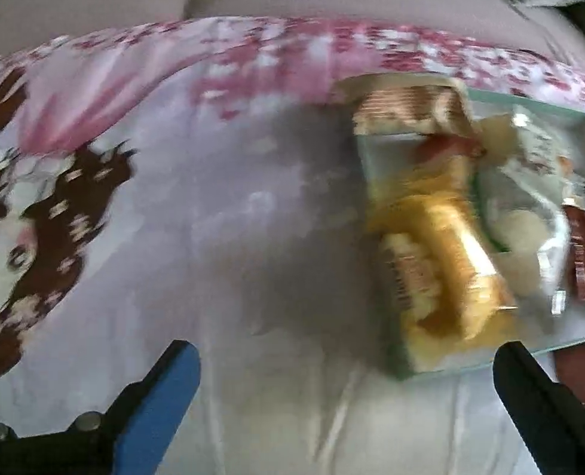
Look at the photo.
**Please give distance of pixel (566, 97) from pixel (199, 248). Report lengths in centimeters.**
Looks like 46.3cm.

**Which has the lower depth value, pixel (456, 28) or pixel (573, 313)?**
The closer one is pixel (573, 313).

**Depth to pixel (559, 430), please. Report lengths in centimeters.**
Its depth is about 5.8cm.

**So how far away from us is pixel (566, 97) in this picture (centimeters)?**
I'd say 34.9cm.

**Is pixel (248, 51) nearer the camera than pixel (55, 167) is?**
Nope

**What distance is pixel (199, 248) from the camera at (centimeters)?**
Looks like 22.6cm.

